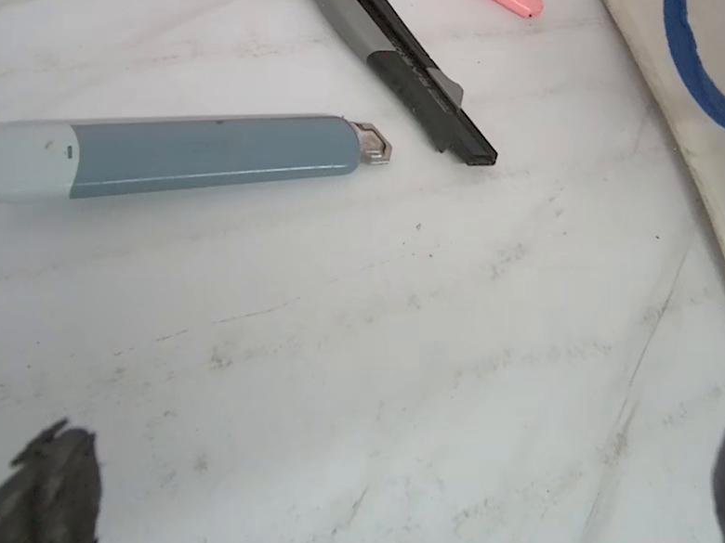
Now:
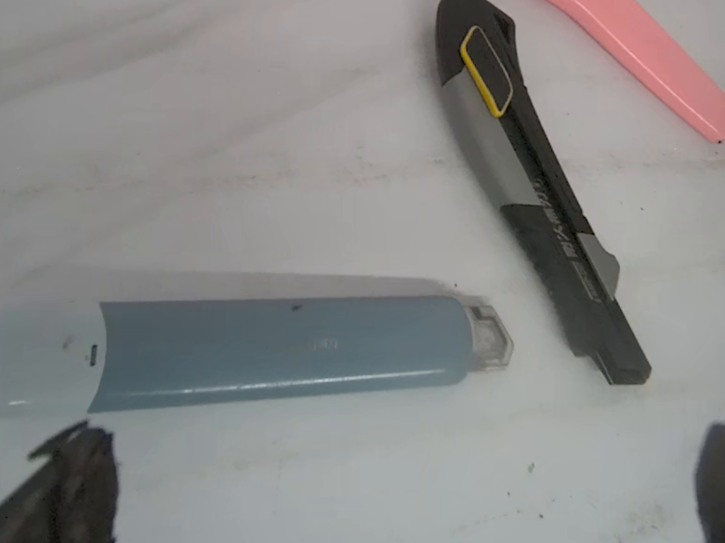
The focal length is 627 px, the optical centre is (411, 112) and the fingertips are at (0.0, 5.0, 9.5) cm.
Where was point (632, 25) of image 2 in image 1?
out of view
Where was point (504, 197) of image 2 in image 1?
[367, 49]
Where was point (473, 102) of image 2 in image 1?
out of view
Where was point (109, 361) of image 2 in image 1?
[81, 162]
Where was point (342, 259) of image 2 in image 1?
[252, 105]
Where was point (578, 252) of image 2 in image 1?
[429, 81]
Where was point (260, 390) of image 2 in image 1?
[202, 179]
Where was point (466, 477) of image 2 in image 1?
[369, 234]
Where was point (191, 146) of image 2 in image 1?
[122, 39]
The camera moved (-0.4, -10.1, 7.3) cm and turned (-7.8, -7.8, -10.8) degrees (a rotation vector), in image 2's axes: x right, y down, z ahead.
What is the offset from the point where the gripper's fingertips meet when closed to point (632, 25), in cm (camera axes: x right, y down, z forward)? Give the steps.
In image 1: out of view, so can't triangulate
Estimated depth ≈ 28.9 cm
Right of the camera ≈ 10.2 cm
Down from the camera ≈ -3.7 cm
Offset = (right, down, depth) - fingertips = (10.2, -3.7, 28.9) - (0.0, 5.0, 9.5) = (10.2, -8.7, 19.4) cm
If I closed now, would that point be between the fingertips? no
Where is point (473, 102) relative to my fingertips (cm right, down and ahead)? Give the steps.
In image 1: out of view, so can't triangulate
Estimated depth ≈ 23.8 cm
Right of the camera = (x - centre x) × depth / focal length = (473 - 411) × 23.8 / 627 = 2.4 cm
Down from the camera = (y - centre y) × depth / focal length = (102 - 112) × 23.8 / 627 = -0.4 cm
Offset = (right, down, depth) - fingertips = (2.4, -0.4, 23.8) - (0.0, 5.0, 9.5) = (2.4, -5.4, 14.3) cm
If I closed now, would that point be between the fingertips? no
